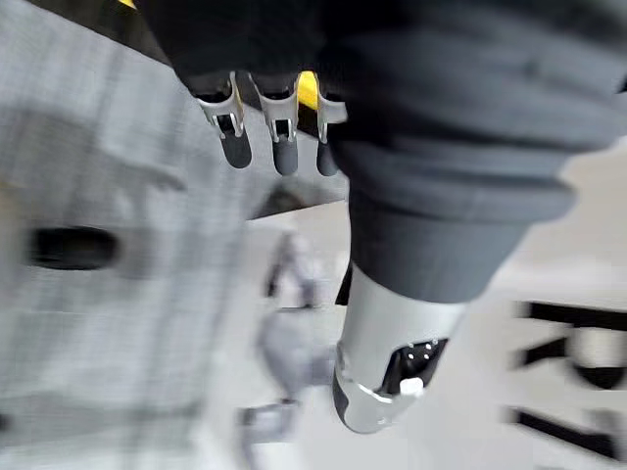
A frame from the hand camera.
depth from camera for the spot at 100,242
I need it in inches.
Depth: 19.3 in.
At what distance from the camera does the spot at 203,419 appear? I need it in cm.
The depth is 58.0 cm.
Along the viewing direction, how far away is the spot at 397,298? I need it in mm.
The camera is 76 mm from the spot at 397,298.
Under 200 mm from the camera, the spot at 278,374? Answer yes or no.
no
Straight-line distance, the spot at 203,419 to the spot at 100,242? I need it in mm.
roughly 384 mm
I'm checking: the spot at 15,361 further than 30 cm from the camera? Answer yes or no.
yes
